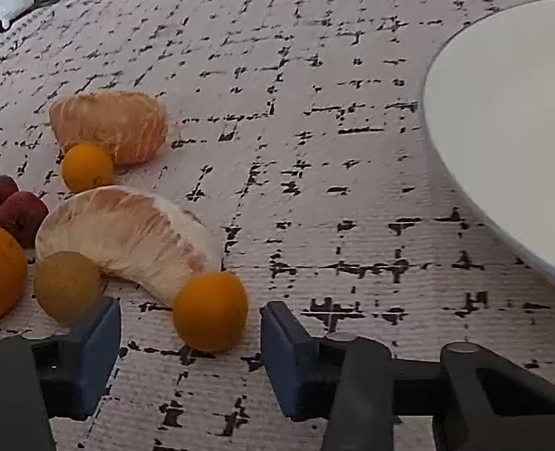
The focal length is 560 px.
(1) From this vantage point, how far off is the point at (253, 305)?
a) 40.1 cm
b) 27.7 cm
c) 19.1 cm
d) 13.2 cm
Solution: c
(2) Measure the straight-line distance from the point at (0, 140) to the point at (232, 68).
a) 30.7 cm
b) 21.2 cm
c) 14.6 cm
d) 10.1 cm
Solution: c
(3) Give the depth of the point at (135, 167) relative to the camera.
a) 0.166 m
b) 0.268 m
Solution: b
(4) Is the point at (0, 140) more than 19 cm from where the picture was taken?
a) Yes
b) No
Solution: a
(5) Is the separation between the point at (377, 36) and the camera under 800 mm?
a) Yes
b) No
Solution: a
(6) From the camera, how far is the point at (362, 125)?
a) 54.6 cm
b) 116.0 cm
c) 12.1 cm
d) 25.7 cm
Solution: d
